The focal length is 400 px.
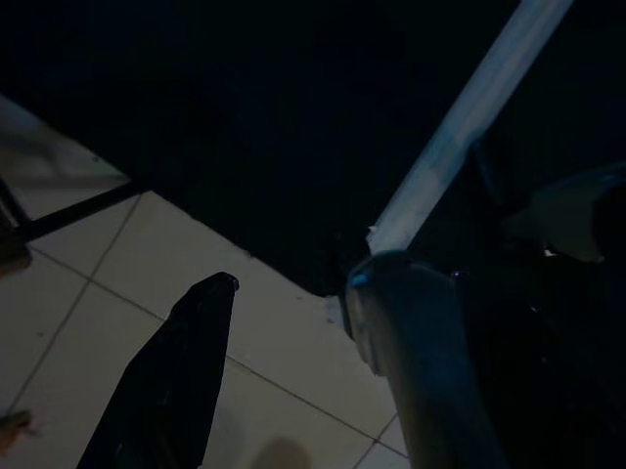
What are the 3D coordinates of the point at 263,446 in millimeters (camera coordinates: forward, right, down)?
(864, -120, 464)

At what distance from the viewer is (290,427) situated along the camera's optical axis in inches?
33.84

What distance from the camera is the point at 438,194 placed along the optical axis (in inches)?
23.61

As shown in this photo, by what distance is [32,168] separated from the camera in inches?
31.05

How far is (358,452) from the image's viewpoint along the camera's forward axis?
884 mm

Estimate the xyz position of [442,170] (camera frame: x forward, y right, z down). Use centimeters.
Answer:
(59.5, 18.4, -9.2)

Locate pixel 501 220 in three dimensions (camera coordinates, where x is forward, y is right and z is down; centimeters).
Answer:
(58.2, 26.6, -1.7)

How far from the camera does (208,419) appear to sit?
0.083 metres

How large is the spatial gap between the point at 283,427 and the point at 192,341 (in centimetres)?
88.0

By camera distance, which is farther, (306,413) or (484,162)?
(306,413)

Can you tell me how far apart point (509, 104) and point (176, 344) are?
2.024 ft

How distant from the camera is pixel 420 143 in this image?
23.13 inches

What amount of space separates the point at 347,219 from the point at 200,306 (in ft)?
1.718

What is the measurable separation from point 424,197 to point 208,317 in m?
0.550

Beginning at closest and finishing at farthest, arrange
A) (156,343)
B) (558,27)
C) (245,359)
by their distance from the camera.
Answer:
(156,343) → (558,27) → (245,359)

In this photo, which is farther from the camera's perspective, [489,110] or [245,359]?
[245,359]

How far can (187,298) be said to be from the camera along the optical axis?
0.304 ft

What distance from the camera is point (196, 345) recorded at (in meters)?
0.080

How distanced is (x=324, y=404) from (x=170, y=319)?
85.8 centimetres

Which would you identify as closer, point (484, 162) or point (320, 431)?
point (484, 162)

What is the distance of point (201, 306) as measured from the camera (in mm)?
88

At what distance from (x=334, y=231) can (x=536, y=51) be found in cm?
38.0

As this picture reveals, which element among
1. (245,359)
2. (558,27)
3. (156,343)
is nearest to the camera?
(156,343)
